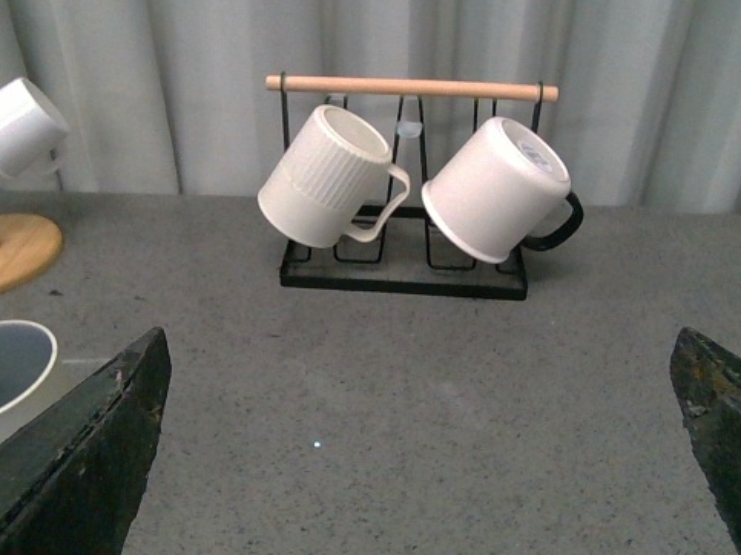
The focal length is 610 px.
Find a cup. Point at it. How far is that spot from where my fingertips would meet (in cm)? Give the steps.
Where the fingertips would meet: pixel (406, 343), depth ~ 10.0 cm
Cup: pixel (335, 164), depth ~ 47.7 cm
Ahead = object depth - fingertip depth = 47.7 - 10.0 = 37.7 cm
Right of the fingertips ~ -2.6 cm
Down from the fingertips ~ -5.5 cm
Total distance = sqrt(ahead**2 + right**2 + down**2) = sqrt(37.7**2 + (-2.6)**2 + (-5.5)**2) = 38.2 cm
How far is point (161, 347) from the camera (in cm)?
9.6
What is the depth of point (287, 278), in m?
0.563
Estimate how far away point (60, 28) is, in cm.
59.6
